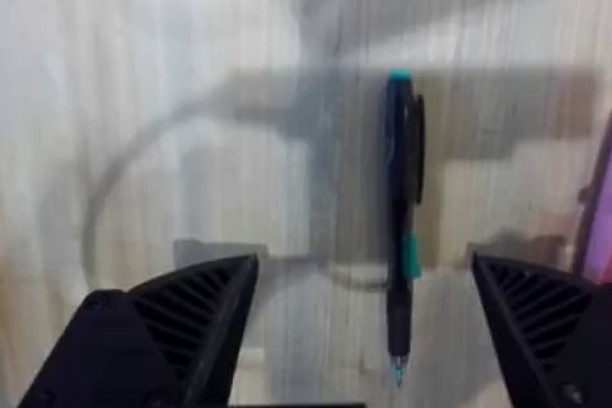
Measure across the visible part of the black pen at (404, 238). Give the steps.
Physical span: about 14.0 cm
Opposite edges: (404, 73), (404, 370)
Span in pixels = 370 - 73 = 297 px
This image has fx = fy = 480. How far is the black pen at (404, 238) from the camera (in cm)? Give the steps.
Distance = focal length * physical span / span in pixels = 480 * 14.0 / 297 = 22.6 cm
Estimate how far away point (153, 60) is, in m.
0.201
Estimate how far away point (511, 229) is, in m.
0.217
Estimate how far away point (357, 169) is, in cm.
21.1
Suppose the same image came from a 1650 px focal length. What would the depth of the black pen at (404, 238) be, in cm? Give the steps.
Distance = focal length * physical span / span in pixels = 1650 * 14.0 / 297 = 77.8 cm
